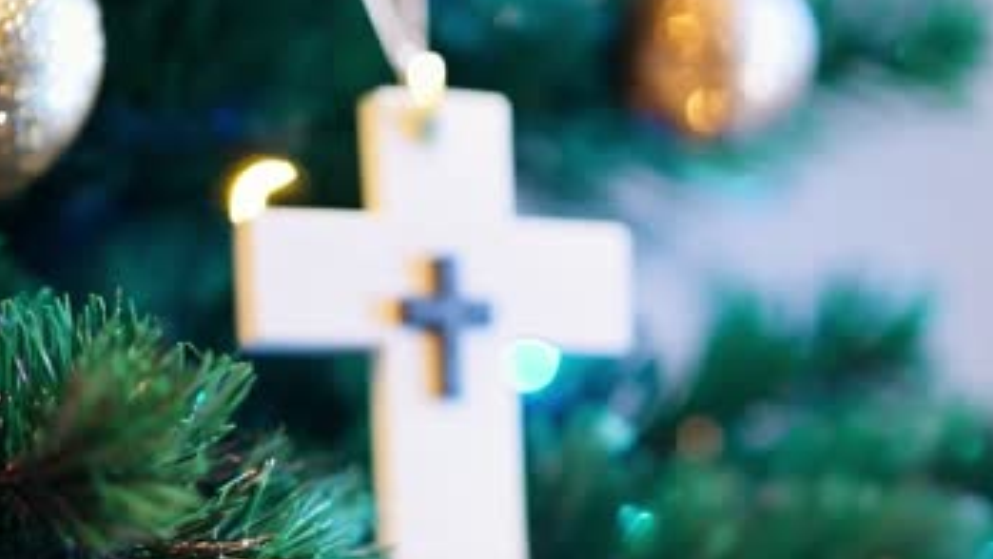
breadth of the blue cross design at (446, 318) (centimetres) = 2
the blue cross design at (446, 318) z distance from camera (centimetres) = 65
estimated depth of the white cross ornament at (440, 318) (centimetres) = 65
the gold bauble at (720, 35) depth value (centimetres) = 79
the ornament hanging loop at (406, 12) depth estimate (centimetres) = 68
